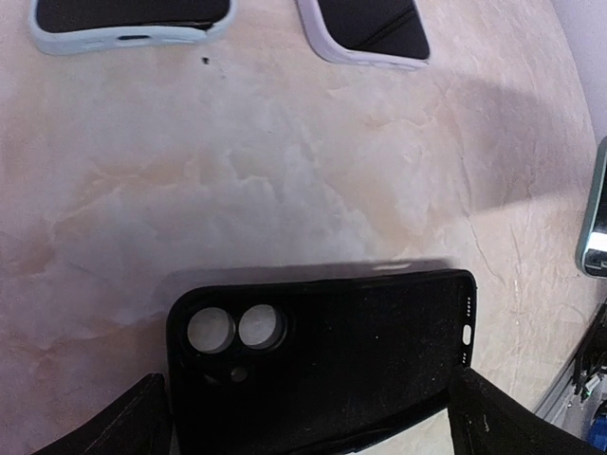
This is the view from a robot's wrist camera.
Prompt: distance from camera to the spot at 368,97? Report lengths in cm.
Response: Roughly 14.5 cm

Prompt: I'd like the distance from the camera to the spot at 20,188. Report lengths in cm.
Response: Roughly 7.8 cm

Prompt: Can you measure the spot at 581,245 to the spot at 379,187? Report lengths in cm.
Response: Roughly 10.4 cm

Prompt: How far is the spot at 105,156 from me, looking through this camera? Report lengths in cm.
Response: Roughly 9.2 cm

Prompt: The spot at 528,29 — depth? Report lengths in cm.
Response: Roughly 28.4 cm

